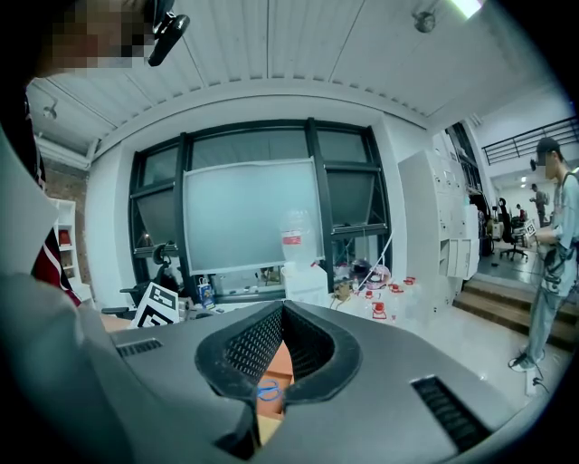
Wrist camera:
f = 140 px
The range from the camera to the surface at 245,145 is 1.510 metres.
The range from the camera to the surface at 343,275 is 1.918 metres.
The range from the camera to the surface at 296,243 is 0.940 metres.
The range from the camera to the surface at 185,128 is 1.200 metres.
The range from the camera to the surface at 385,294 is 1.078 metres.
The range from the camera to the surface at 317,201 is 1.528 metres.
